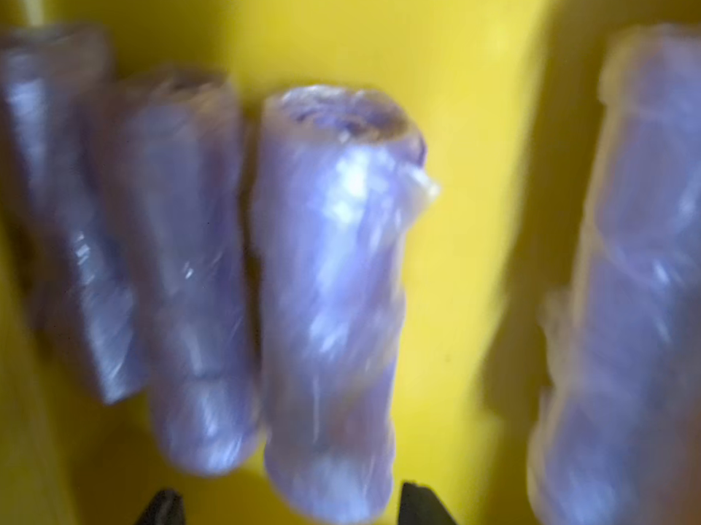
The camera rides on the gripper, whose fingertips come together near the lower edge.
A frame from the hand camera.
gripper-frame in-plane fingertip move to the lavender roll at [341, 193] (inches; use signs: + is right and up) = [0.4, 2.2]
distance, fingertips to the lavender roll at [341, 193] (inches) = 2.3
